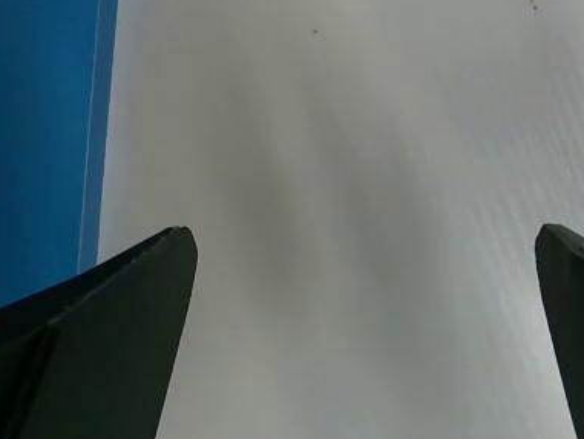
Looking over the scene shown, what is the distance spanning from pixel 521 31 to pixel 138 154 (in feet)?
0.565

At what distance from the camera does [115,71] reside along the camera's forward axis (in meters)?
0.275

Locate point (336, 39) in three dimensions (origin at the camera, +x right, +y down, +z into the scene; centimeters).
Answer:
(1.8, -7.3, 23.7)

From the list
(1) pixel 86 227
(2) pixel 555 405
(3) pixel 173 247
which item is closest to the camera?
(3) pixel 173 247

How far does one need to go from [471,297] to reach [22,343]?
18.2 centimetres

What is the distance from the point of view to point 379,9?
0.229 meters

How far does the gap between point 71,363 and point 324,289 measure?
0.166 metres

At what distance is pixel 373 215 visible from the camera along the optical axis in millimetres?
242

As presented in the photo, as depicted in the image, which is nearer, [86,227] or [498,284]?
[498,284]

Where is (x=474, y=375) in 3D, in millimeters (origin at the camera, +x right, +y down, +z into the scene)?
(72, 62, 237)

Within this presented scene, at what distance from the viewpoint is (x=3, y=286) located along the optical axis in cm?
29.9

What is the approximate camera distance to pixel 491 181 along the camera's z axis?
22.4cm

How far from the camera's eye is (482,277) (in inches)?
9.06

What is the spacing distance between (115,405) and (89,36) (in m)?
0.200

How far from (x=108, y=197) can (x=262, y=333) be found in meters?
0.095

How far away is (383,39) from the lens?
0.756ft

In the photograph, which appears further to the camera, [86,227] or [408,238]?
[86,227]

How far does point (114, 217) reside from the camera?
0.937 ft

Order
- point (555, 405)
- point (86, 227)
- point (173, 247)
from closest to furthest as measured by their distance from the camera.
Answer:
point (173, 247), point (555, 405), point (86, 227)

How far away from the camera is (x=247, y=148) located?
25.7 centimetres

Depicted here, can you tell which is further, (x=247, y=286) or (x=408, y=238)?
(x=247, y=286)

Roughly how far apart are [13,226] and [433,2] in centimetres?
21.4

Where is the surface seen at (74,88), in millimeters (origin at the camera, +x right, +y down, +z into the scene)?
(-96, -58, 272)
